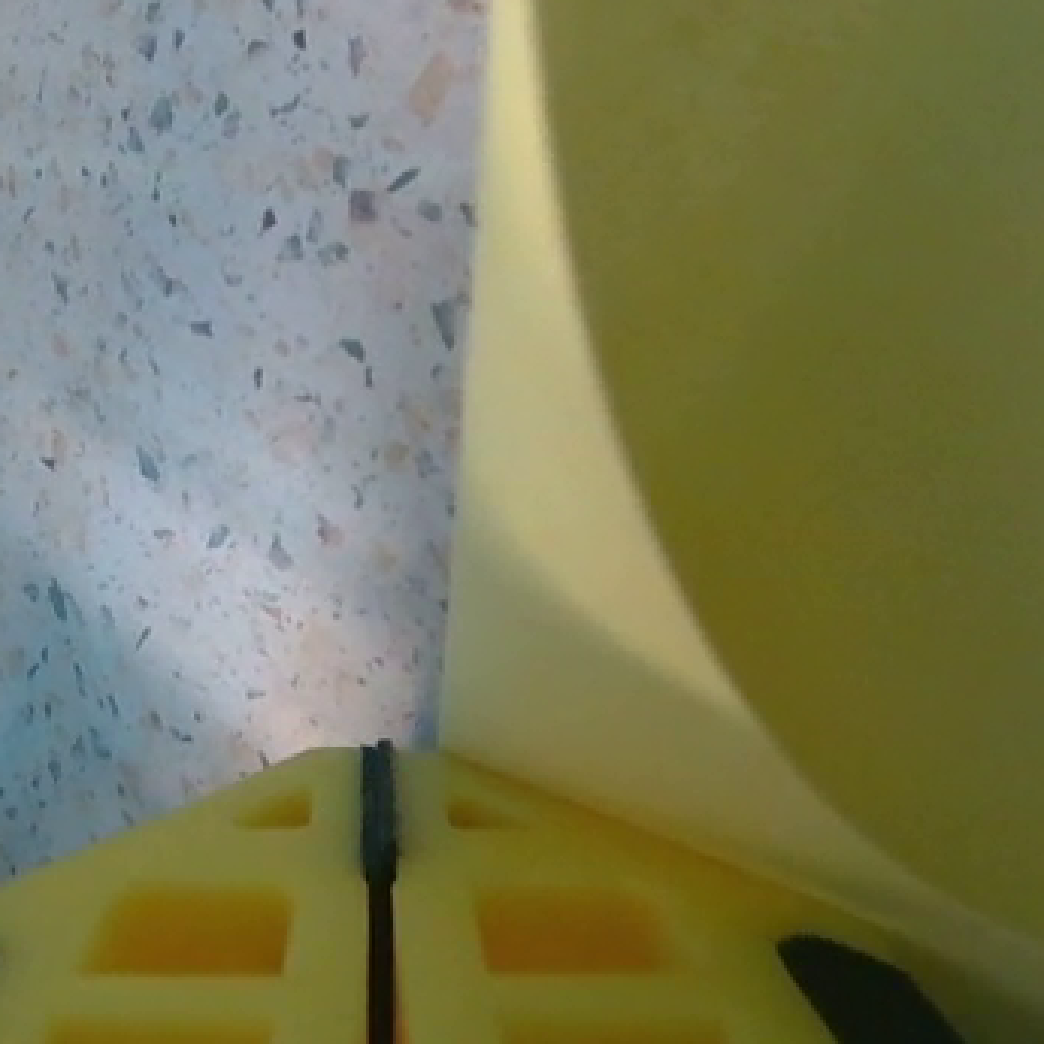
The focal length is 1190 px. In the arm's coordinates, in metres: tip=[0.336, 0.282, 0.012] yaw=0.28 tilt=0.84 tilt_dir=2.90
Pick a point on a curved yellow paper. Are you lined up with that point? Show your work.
Curved yellow paper: at (906, 240)
Spot straight below the gripper: (429, 790)
Gap right in the picture ≈ 0.038 m
Gap up in the picture ≈ 0.043 m
Picture right, in the arm's axes = (cos(yaw), sin(yaw)) = (cos(0.28), sin(0.28)) = (0.961, 0.276)
Picture up, in the arm's axes = (-sin(yaw), cos(yaw)) = (-0.276, 0.961)
Move = gap right × picture right + gap up × picture up = 0.038 × (0.961, 0.276) + 0.043 × (-0.276, 0.961) = (0.025, 0.052) m
New position = tip + move = (0.336, 0.282) + (0.025, 0.052) = (0.361, 0.334) m
Distance to move = √(0.025² + 0.052²) = 0.058 m
Lined up (within 0.02 m)? 0.058 ≥ 0.02, so no
